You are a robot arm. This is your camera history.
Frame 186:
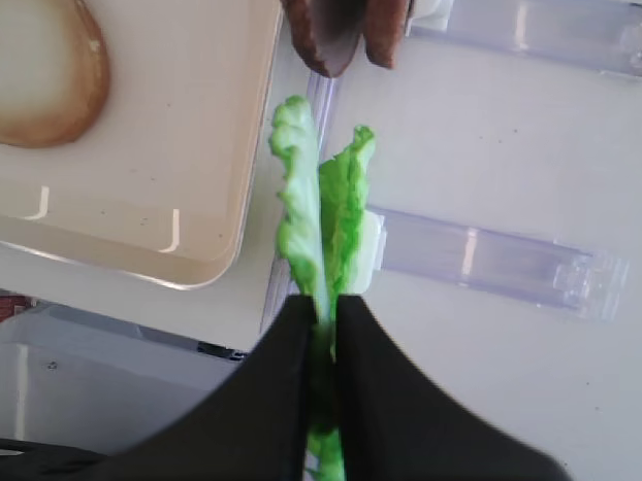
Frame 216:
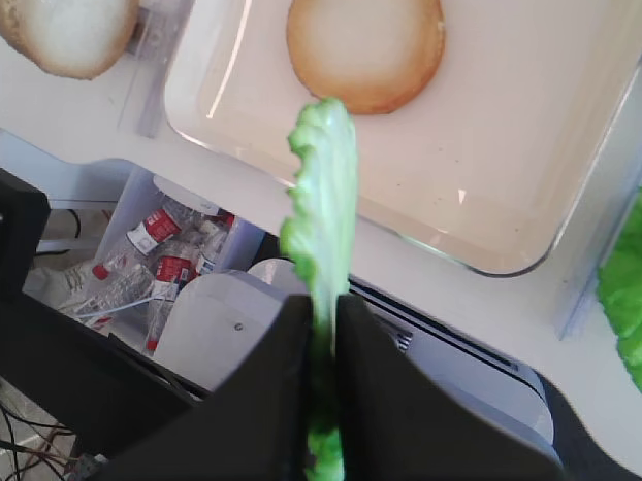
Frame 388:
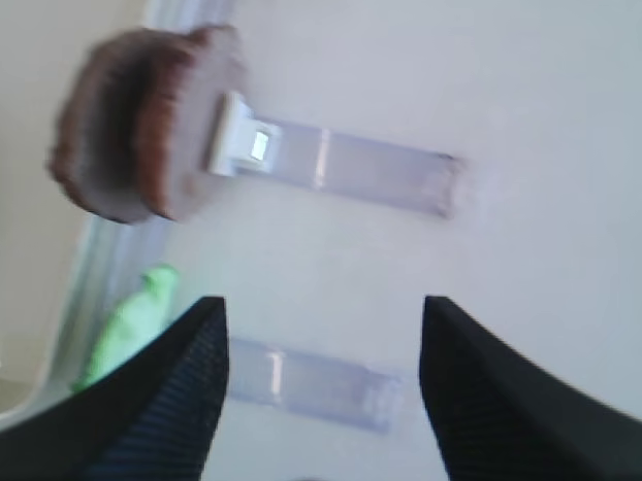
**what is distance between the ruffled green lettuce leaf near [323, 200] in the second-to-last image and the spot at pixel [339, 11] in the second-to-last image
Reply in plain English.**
approx 22 centimetres

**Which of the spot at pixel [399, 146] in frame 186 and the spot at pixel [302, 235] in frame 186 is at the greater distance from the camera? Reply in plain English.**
the spot at pixel [399, 146] in frame 186

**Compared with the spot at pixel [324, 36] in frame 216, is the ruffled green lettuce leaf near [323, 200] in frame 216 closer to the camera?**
yes

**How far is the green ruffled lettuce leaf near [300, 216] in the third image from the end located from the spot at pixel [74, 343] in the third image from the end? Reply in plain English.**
My estimate is 56 centimetres.

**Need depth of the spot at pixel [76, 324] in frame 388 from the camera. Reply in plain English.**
Maybe 29 centimetres.

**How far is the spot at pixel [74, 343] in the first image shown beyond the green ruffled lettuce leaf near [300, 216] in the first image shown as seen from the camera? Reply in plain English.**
By about 47 centimetres.

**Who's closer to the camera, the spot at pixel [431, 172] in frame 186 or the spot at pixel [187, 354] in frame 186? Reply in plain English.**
I'd say the spot at pixel [431, 172] in frame 186.

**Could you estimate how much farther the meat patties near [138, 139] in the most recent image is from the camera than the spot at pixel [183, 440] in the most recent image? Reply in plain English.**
That's about 10 centimetres.

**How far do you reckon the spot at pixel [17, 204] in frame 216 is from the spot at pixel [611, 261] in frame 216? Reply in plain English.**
Roughly 41 centimetres.

